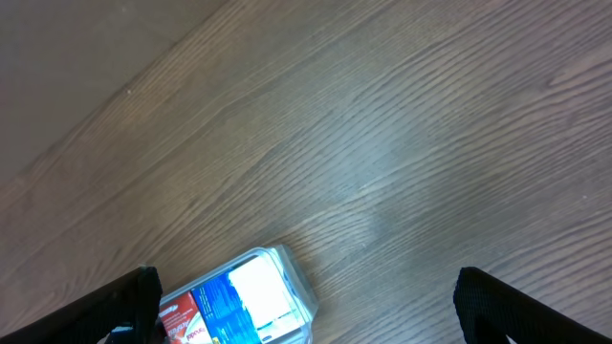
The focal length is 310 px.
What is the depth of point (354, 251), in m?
0.442
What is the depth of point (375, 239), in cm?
43.4
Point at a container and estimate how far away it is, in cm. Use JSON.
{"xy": [250, 304], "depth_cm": 43.4}
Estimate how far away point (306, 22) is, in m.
0.470
